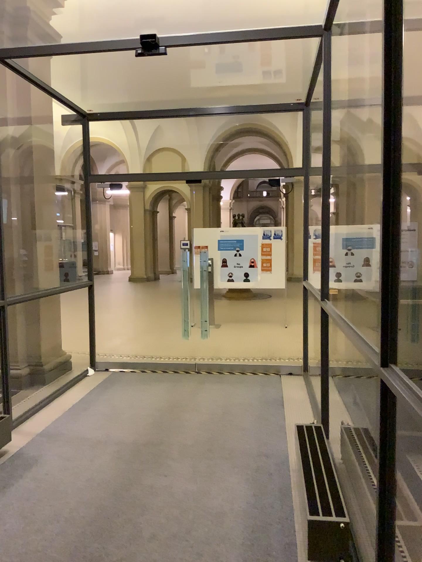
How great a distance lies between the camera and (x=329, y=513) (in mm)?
2303

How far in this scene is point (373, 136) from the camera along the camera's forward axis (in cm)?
499

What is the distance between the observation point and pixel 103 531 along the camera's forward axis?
260 cm

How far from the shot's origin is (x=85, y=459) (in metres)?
3.47

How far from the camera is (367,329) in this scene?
236cm

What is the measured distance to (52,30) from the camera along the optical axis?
3.55 m

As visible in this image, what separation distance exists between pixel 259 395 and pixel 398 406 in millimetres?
3184

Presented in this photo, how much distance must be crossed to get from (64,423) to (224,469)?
1.63m

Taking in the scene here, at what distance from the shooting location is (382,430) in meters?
1.77

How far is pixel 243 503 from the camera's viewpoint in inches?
112

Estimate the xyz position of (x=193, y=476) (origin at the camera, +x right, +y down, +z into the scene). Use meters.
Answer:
(-0.11, 1.38, 3.19)

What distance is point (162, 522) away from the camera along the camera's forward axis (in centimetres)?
268

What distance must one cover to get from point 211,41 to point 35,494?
3.52m

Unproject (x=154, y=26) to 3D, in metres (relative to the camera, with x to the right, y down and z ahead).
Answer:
(-0.43, -1.89, 3.55)

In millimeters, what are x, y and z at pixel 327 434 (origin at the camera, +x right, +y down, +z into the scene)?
(793, 1081, 3152)
